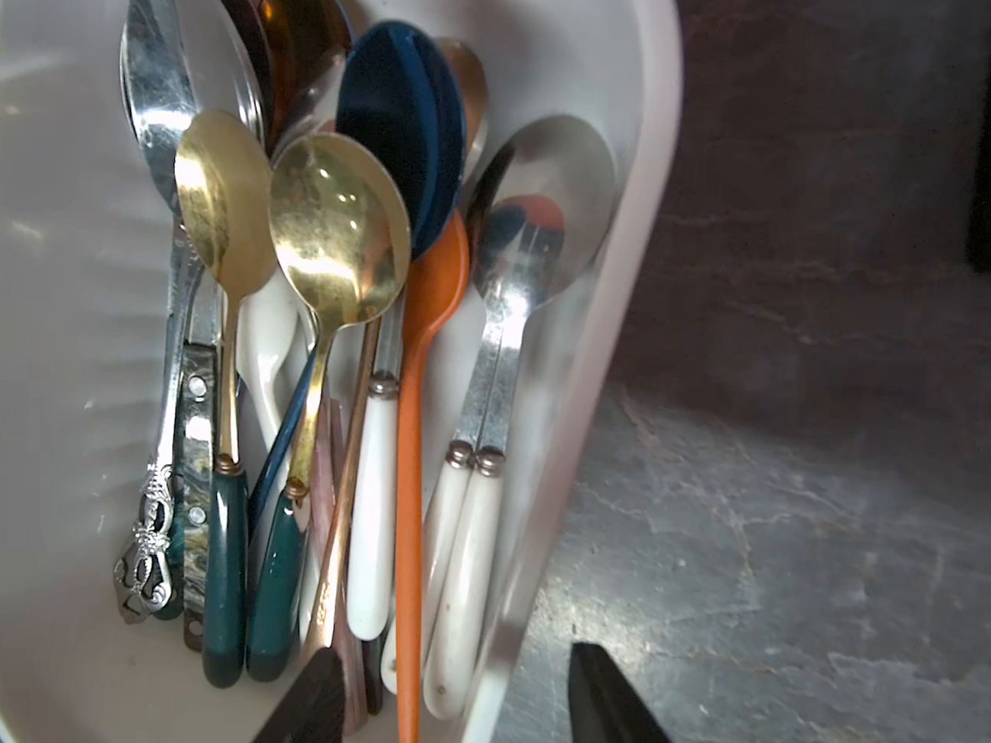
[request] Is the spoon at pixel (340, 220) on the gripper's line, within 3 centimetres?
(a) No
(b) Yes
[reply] (a)
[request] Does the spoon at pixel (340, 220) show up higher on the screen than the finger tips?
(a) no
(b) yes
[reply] (b)
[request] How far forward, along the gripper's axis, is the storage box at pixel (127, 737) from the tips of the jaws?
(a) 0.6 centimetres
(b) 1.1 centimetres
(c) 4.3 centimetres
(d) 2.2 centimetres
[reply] (c)
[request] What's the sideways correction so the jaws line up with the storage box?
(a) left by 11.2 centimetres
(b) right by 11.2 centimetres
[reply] (a)
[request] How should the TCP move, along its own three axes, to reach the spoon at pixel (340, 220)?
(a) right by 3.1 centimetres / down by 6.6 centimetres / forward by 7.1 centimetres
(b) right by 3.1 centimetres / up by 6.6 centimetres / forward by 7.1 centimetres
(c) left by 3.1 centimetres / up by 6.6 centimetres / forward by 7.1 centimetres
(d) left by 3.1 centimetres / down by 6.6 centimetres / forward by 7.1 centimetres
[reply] (c)
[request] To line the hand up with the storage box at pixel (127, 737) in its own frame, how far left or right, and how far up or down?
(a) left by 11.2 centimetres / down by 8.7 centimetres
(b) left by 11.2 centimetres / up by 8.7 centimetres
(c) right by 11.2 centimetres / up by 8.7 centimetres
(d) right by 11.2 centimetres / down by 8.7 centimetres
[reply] (a)
